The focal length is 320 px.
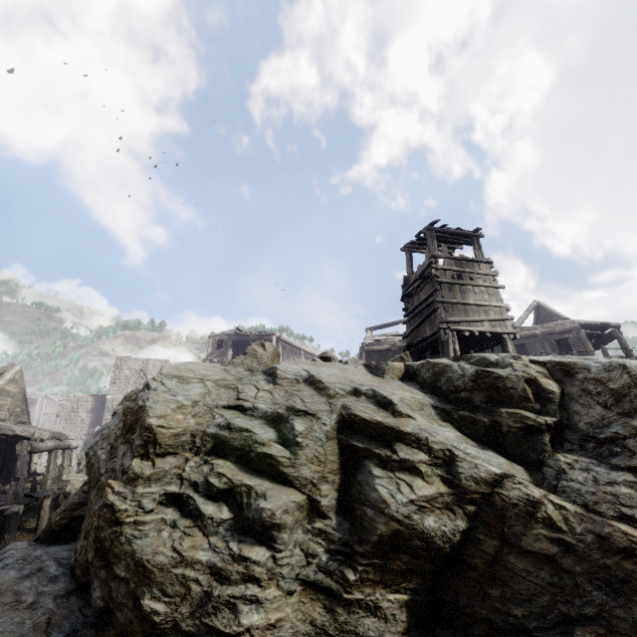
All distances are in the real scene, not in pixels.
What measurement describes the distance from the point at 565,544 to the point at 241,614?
381 centimetres

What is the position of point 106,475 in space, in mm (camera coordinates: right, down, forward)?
(-3048, 2259, 4590)

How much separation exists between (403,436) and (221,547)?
2728mm

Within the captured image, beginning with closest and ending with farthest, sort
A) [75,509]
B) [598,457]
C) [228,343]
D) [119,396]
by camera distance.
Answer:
[598,457] < [75,509] < [228,343] < [119,396]

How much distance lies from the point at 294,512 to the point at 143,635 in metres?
2.01

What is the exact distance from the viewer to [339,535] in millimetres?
4086

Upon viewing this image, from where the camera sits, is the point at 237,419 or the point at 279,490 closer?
the point at 279,490

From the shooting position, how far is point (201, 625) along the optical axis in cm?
347

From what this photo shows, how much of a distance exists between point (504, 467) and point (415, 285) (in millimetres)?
12834

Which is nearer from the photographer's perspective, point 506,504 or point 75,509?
point 506,504

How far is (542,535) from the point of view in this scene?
3.90 metres

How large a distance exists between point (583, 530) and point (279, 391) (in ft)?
14.4

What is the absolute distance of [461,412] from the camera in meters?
5.40

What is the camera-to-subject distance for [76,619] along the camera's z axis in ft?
14.3

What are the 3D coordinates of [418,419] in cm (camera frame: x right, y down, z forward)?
(153, 155, 489)

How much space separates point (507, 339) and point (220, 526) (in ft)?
46.4

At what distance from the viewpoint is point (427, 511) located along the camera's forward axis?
408cm

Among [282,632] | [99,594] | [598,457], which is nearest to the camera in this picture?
[282,632]

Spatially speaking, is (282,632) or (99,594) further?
(99,594)

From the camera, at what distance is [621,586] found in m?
3.46

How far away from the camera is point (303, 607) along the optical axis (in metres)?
3.78

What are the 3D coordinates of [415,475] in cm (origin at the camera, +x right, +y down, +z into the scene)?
(131, 212, 430)

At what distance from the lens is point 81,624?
14.1ft
